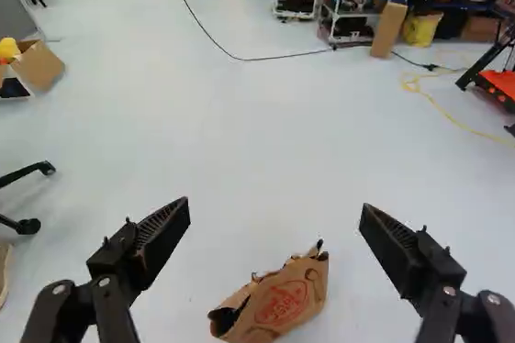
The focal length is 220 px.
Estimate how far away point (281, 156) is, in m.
1.317
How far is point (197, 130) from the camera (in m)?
1.462
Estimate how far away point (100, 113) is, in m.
1.558
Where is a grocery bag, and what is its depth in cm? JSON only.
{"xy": [286, 300], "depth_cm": 66.5}
